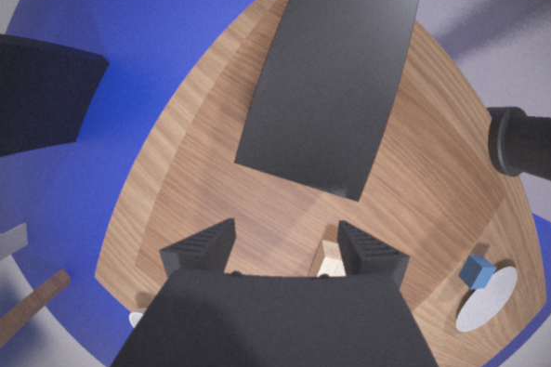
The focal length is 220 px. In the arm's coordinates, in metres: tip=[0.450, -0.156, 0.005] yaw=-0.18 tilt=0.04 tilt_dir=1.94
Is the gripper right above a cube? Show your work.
Cube: at (477, 272)
Spot straight below the gripper: (291, 192)
Offset right in the picture ≈ 0.244 m
Offset up in the picture ≈ -0.101 m
Picture right, in the arm's axes = (cos(yaw), sin(yaw)) = (cos(-0.18), sin(-0.18)) = (0.984, -0.179)
Picture up, in the arm's axes = (-sin(yaw), cos(yaw)) = (0.179, 0.984)
Move = offset right × picture right + offset up × picture up = 0.244 × (0.984, -0.179) + (-0.101) × (0.179, 0.984) = (0.222, -0.143) m
Target = tip + move = (0.450, -0.156) + (0.222, -0.143) = (0.672, -0.299) m
Length of the move = √(0.222² + (-0.143)²) = 0.264 m
Lined up (within 0.02 m)? 0.264 ≥ 0.02, so no
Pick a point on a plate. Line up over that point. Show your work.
Plate: at (487, 300)
Spot straight below the gripper: (291, 192)
Offset right in the picture ≈ 0.350 m
Offset up in the picture ≈ -0.203 m
Picture right, in the arm's axes = (cos(yaw), sin(yaw)) = (cos(-0.18), sin(-0.18)) = (0.984, -0.179)
Picture up, in the arm's axes = (-sin(yaw), cos(yaw)) = (0.179, 0.984)
Move = offset right × picture right + offset up × picture up = 0.350 × (0.984, -0.179) + (-0.203) × (0.179, 0.984) = (0.308, -0.262) m
Target = tip + move = (0.450, -0.156) + (0.308, -0.262) = (0.758, -0.418) m
Length of the move = √(0.308² + (-0.262)²) = 0.404 m
Lined up to begin with (within 0.02 m)? 0.404 ≥ 0.02, so no
